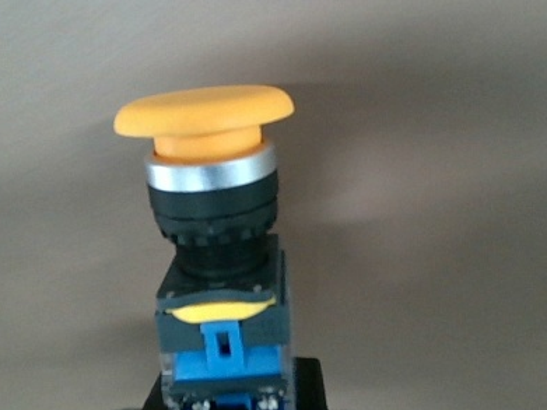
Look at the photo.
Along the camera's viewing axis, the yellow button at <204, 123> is 0.102 m out.
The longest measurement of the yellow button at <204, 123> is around 0.033 m.
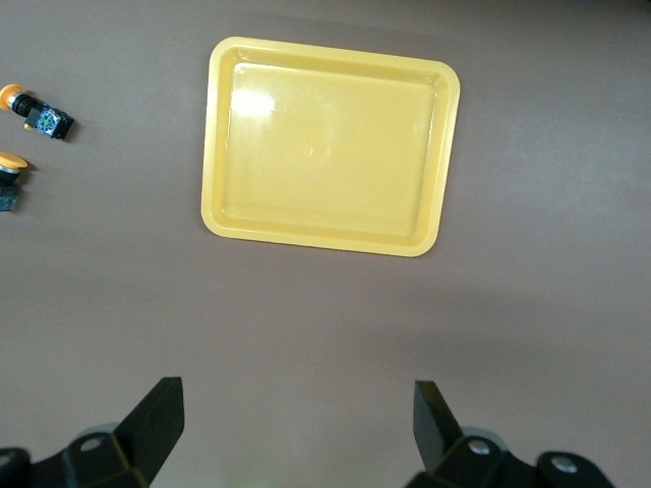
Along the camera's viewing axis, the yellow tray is 0.559 m out.
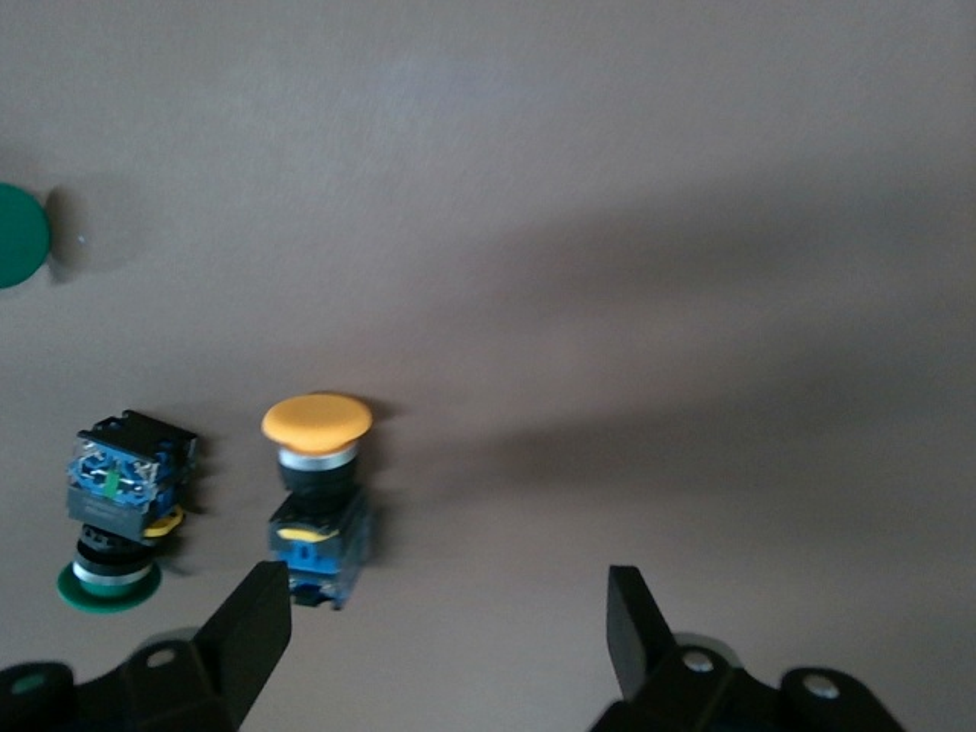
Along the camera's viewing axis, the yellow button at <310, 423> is 0.213 m out.
